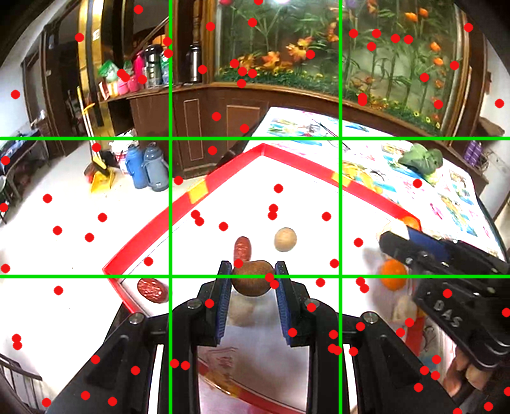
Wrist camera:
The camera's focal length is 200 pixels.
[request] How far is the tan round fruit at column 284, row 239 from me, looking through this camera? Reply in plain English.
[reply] The image puts the tan round fruit at column 284, row 239 at a depth of 161 millimetres.
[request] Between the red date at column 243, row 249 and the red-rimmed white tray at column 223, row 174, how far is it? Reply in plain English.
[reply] As the crow flies, the red-rimmed white tray at column 223, row 174 to the red date at column 243, row 249 is 99 millimetres.
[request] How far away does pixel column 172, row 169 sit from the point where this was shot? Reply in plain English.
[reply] Along the camera's viewing axis, pixel column 172, row 169 is 1383 millimetres out.
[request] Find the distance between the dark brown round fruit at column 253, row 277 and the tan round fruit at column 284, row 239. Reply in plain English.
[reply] The tan round fruit at column 284, row 239 lies at a distance from the dark brown round fruit at column 253, row 277 of about 64 millimetres.
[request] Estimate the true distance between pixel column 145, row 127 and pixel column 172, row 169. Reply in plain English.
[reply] The vector from pixel column 145, row 127 to pixel column 172, row 169 has a length of 391 millimetres.
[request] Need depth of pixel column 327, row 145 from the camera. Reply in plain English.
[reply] In camera coordinates, pixel column 327, row 145 has a depth of 370 millimetres.
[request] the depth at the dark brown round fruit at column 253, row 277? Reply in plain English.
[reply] In this image, the depth of the dark brown round fruit at column 253, row 277 is roughly 104 millimetres.
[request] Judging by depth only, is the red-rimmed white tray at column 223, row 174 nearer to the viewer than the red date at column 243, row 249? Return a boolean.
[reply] False
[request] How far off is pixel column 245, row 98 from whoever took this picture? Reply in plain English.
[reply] Looking through the camera, pixel column 245, row 98 is about 1056 millimetres away.
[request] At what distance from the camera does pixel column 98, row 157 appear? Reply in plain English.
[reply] The z-distance from the camera to pixel column 98, row 157 is 1325 millimetres.
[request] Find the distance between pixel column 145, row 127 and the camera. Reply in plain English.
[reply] In camera coordinates, pixel column 145, row 127 has a depth of 1165 millimetres.
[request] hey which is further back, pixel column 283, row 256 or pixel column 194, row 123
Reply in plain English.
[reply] Comparing pixel column 194, row 123 and pixel column 283, row 256, the more distant object is pixel column 194, row 123.
